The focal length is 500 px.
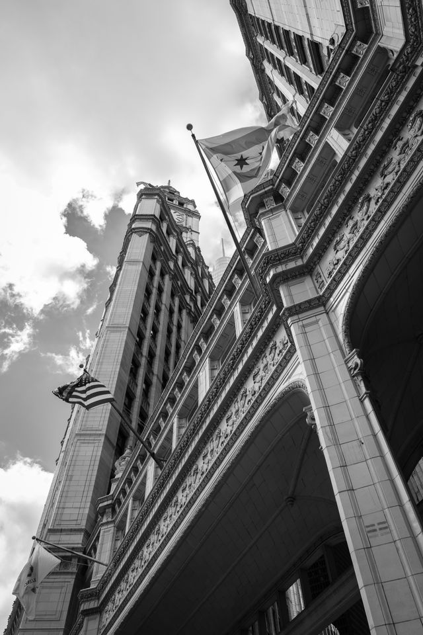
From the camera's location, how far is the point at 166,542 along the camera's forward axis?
709 inches

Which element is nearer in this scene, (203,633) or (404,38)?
(404,38)

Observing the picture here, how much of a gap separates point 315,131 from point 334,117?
3.82 ft

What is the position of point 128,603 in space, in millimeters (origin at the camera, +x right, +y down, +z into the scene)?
(-3227, 11121, 19328)

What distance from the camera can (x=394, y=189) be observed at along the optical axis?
465 inches

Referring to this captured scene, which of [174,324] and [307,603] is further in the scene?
[174,324]

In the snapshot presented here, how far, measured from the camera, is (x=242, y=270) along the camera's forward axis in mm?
22141

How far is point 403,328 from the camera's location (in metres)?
13.1

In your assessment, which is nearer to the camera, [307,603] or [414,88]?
[414,88]

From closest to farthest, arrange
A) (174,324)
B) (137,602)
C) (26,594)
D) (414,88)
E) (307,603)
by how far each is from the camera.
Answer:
1. (414,88)
2. (307,603)
3. (137,602)
4. (26,594)
5. (174,324)

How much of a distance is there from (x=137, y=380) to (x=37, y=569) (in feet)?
78.4

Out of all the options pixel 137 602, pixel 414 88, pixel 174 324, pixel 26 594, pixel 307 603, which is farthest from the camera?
pixel 174 324

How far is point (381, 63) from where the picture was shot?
48.6ft

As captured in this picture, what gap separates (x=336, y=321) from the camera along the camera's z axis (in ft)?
40.7

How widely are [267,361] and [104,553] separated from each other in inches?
639

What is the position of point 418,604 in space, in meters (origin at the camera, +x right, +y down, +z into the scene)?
(3.15, 4.35, 7.55)

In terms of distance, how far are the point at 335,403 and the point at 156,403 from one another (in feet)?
121

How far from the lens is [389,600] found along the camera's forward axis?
781cm

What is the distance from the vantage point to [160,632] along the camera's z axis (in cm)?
1972

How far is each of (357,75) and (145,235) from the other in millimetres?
47706

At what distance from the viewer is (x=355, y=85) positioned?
15125 millimetres

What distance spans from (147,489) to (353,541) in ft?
53.4

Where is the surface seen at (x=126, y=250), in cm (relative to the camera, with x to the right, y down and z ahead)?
(-1021, -807, 5975)
